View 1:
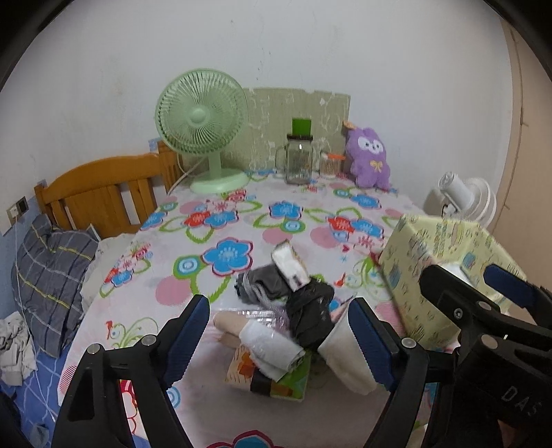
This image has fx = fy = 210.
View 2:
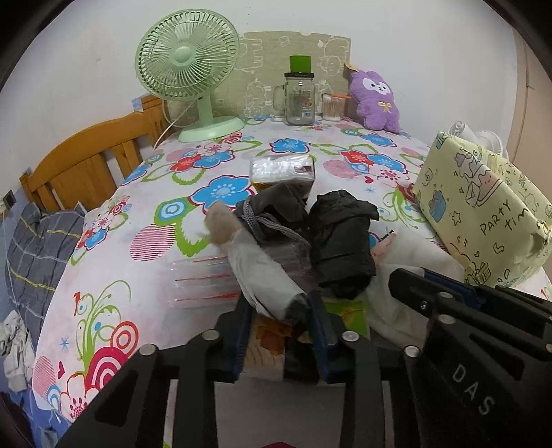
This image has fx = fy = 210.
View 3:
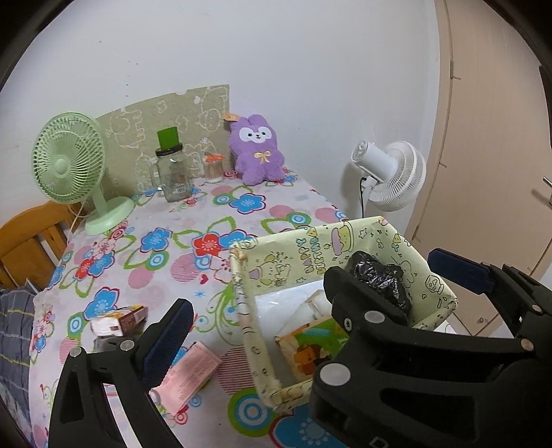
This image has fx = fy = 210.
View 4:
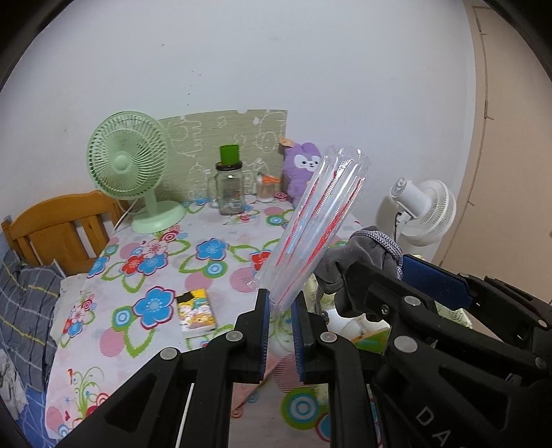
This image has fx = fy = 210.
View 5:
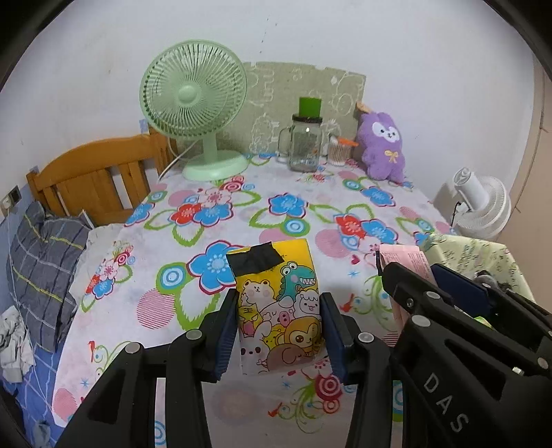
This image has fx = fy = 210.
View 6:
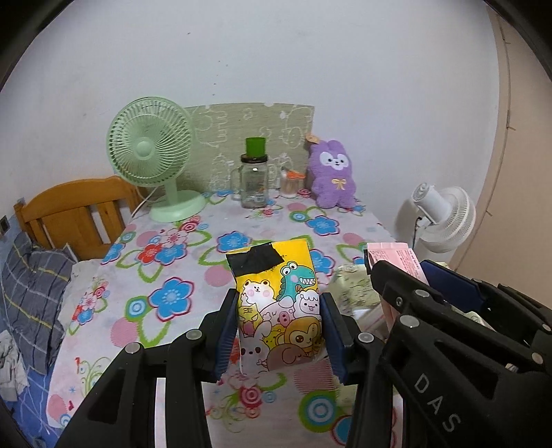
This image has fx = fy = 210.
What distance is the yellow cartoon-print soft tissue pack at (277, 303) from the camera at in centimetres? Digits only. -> 10.3
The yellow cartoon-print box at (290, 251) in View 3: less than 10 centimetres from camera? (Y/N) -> N
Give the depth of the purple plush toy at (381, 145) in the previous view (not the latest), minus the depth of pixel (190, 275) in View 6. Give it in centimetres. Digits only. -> 11.4
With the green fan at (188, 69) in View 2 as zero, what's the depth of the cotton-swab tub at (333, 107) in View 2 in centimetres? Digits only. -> 21.3
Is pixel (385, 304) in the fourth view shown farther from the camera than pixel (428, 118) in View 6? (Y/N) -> N
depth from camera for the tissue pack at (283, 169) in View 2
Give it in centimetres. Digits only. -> 15.7
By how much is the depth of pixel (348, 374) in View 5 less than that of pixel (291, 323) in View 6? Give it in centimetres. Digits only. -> 3.7
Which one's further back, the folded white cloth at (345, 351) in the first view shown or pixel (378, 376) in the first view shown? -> folded white cloth at (345, 351) in the first view shown
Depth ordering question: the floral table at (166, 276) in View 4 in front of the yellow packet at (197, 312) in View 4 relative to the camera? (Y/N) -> N
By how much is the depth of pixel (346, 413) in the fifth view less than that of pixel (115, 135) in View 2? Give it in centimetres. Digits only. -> 32.8
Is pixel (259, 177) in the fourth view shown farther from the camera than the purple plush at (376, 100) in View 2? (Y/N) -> Y
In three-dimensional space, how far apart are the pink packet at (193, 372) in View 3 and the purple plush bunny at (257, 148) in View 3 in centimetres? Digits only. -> 51.3
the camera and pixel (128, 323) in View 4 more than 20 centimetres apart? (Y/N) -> Y
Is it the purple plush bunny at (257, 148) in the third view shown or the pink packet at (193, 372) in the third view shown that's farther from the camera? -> purple plush bunny
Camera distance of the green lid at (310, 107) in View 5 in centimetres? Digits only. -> 40.7
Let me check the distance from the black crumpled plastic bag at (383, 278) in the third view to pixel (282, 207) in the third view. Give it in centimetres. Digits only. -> 29.0
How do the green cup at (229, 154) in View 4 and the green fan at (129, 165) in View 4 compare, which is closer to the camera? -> green fan
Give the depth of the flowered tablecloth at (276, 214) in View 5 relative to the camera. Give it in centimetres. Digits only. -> 37.0
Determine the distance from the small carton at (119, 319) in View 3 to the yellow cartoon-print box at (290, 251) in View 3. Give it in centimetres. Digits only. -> 21.2
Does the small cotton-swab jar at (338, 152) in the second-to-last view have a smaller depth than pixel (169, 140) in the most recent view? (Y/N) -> N
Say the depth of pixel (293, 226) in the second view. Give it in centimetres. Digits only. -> 15.8
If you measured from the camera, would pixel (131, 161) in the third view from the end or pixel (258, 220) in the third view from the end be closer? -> pixel (131, 161) in the third view from the end
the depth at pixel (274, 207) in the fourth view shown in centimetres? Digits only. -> 61.9
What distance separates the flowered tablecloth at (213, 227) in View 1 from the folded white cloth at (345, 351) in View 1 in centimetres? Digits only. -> 32.7
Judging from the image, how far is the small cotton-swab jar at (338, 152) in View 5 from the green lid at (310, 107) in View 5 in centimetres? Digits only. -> 16.5
